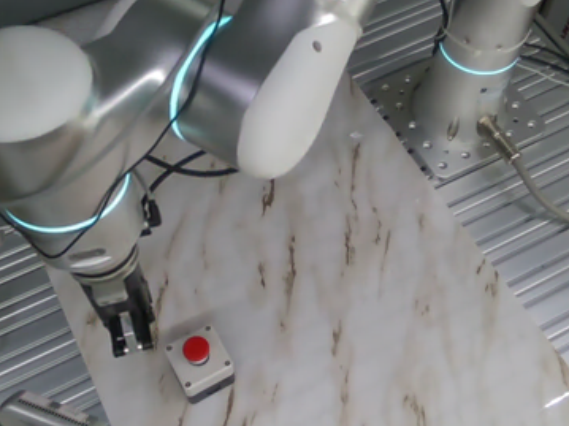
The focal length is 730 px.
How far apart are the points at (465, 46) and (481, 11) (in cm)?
6.8
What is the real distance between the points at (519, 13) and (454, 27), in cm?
9.7
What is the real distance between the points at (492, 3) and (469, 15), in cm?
4.0
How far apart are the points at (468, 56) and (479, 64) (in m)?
0.021
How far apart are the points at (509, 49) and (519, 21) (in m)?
0.057
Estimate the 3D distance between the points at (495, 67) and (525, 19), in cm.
8.8
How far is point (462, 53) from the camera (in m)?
1.072
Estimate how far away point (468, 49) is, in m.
1.061
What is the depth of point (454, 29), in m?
1.056
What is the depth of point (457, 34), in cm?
105.5
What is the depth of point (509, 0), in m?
0.969
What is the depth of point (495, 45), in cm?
104.1
